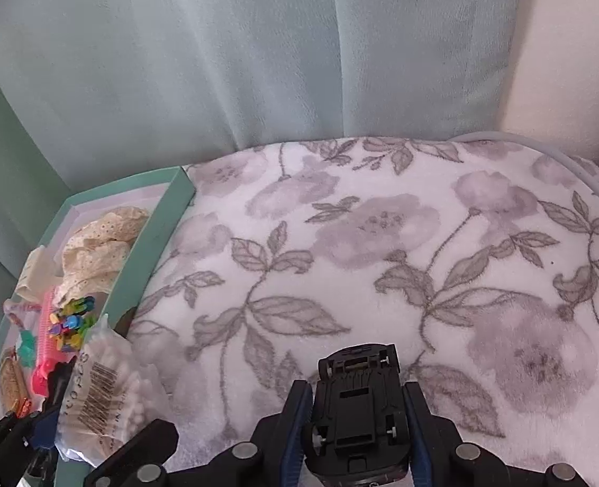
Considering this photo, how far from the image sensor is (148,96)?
0.877 ft

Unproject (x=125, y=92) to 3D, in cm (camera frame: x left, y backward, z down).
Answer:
(17.3, -26.2, -15.3)

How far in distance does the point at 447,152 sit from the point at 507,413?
0.648 feet

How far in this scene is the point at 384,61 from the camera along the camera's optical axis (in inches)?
8.02

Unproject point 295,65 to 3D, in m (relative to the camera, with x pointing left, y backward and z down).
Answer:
(0.009, -0.228, -0.140)

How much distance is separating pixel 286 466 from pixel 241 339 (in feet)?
0.40

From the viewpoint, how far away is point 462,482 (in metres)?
0.05

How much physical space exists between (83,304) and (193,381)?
12.3 cm

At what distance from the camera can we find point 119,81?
25.1 cm

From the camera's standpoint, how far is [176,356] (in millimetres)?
192

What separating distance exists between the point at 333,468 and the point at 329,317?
10.1 centimetres

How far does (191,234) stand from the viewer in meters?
0.26

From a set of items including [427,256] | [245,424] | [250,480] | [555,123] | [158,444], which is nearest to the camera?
[250,480]

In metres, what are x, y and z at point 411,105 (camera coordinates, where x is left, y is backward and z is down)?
(-0.083, -0.233, -0.114)

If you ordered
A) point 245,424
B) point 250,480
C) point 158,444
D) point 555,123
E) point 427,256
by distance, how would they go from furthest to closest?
1. point 555,123
2. point 427,256
3. point 245,424
4. point 158,444
5. point 250,480

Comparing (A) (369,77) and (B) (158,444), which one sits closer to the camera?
(B) (158,444)

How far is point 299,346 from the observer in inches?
6.75

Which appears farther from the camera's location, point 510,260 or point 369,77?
point 369,77

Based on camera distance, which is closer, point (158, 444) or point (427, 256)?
point (158, 444)

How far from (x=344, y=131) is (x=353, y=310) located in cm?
17.1

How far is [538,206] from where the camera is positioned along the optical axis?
0.600 feet

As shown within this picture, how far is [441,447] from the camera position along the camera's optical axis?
6.6 cm

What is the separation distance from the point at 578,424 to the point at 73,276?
0.33 m
